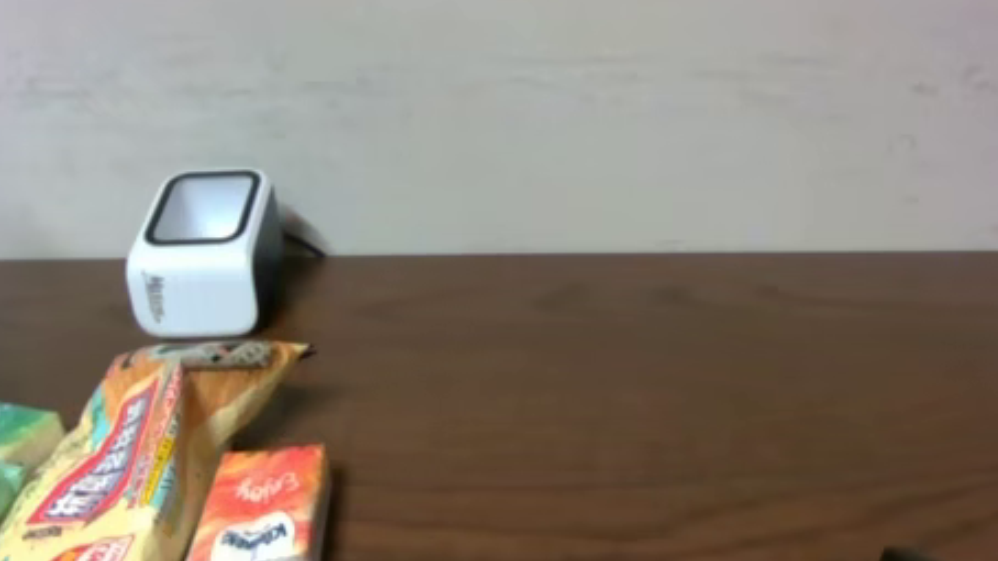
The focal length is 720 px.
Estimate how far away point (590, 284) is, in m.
0.55
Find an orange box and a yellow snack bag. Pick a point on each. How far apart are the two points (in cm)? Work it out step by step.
Orange box: at (256, 551), depth: about 29.3 cm
Yellow snack bag: at (104, 515), depth: about 29.6 cm
Difference across the image: about 6.6 cm
Depth difference = 29.6 - 29.3 = 0.3 cm
Distance = sqrt(difference across the image^2 + depth difference^2) = sqrt(6.6^2 + 0.3^2) = 6.6 cm
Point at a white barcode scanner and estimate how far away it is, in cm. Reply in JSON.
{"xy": [205, 251], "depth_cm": 48.2}
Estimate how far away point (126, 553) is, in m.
0.28
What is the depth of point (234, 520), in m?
0.31
